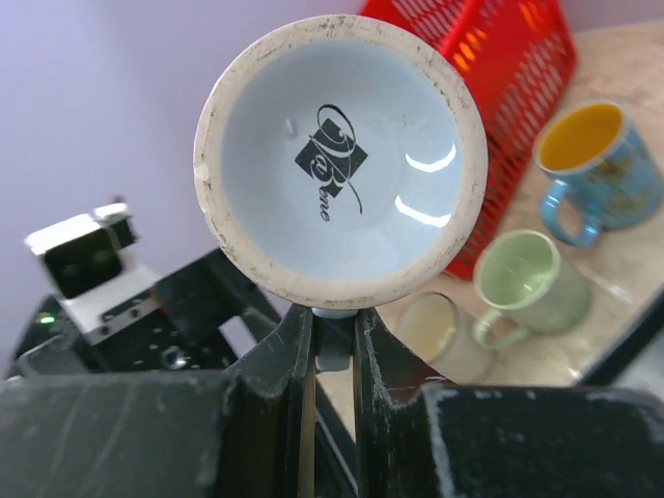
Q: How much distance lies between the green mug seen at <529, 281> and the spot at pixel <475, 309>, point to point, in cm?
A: 8.1
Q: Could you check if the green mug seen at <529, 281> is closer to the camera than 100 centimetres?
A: Yes
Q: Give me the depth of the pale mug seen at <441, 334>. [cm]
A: 45.8
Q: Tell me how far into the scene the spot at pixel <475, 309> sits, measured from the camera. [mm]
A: 528
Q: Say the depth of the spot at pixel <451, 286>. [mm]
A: 577
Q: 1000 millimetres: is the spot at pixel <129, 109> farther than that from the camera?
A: No
